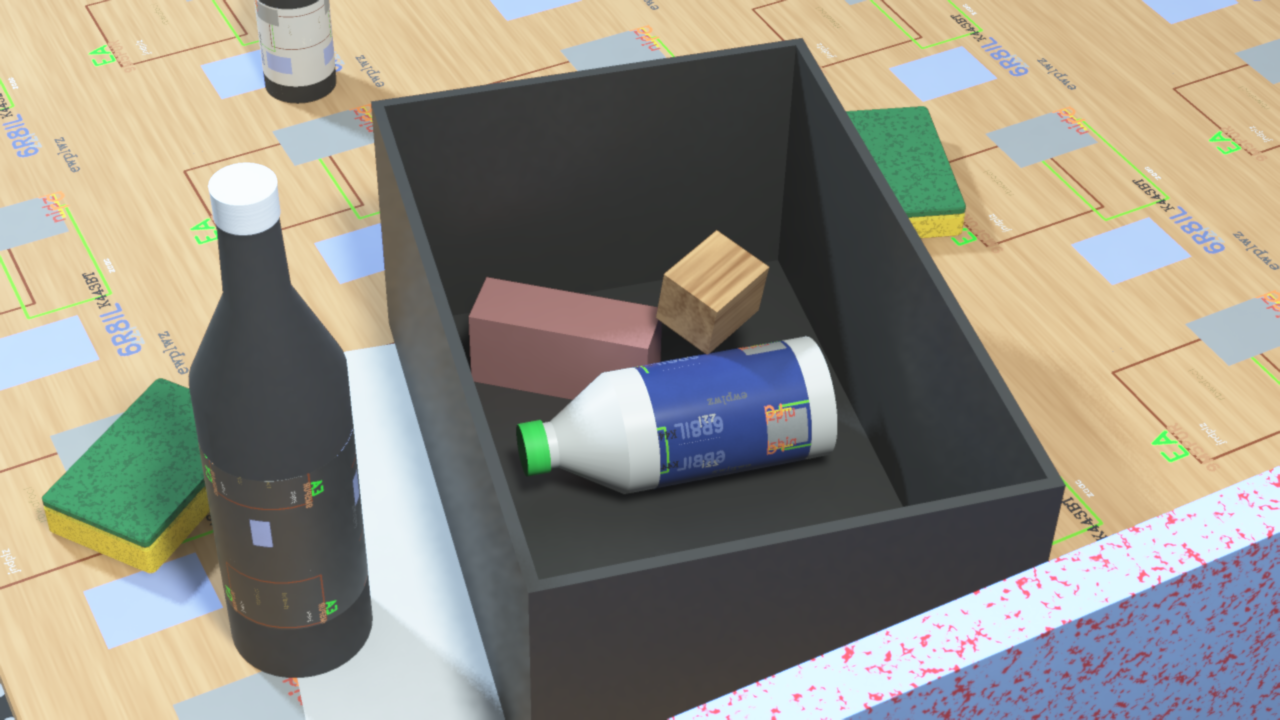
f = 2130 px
In this image, the depth of the block at (x=711, y=292) is roughly 3.9 ft.
The bottle at (x=691, y=419) has a depth from the camera of 3.9 ft.
The range from the camera to the spot at pixel (x=171, y=423) is 4.0 ft.
The vector from the spot at pixel (x=171, y=423) to the block at (x=711, y=292) has a length of 1.0 ft.
The spot at pixel (x=527, y=386) appears at a camera distance of 4.2 ft.
Between the spot at pixel (x=483, y=131) and the bottle at (x=691, y=419), the distance is 0.7 ft.
From where the picture was taken, the spot at pixel (x=483, y=131) is about 4.1 ft away.
